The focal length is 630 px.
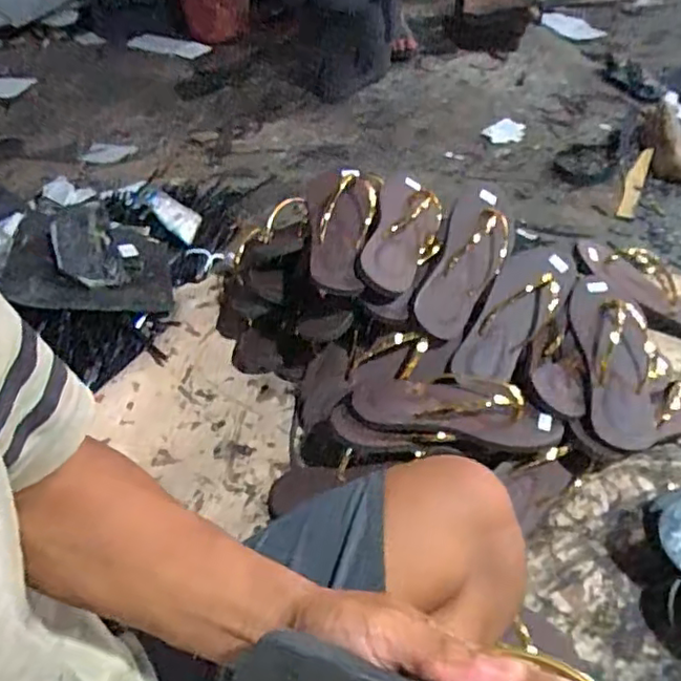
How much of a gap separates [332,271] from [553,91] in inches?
41.16

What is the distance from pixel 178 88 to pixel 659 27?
60.13 inches

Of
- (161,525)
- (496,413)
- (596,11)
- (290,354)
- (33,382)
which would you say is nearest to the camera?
(33,382)

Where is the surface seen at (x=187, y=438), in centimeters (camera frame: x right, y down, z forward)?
(-19.3, 12.2, 81.6)

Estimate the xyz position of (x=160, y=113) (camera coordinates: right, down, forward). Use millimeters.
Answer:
(-461, -578, 1589)

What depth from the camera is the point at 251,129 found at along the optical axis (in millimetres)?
1460

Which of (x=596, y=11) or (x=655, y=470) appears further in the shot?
(x=596, y=11)

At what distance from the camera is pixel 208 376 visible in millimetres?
871

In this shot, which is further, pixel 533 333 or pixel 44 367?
pixel 533 333

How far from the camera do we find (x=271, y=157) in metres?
1.372

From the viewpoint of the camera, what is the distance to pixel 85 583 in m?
0.377

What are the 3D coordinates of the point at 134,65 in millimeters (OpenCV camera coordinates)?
(-604, -806, 1819)

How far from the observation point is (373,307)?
30.29 inches

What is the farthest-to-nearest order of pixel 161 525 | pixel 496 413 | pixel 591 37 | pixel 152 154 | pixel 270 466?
pixel 591 37
pixel 152 154
pixel 270 466
pixel 496 413
pixel 161 525

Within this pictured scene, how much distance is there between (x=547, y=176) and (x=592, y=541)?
78.6cm

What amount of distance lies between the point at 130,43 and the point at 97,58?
0.391 ft

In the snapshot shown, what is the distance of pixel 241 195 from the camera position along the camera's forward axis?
4.116 feet

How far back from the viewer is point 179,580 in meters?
0.370

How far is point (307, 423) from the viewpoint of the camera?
0.815 meters

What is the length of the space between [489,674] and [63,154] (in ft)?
4.856

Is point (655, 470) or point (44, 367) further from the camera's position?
point (655, 470)

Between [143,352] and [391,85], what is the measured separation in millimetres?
1119

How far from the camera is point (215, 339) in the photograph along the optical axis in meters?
0.909
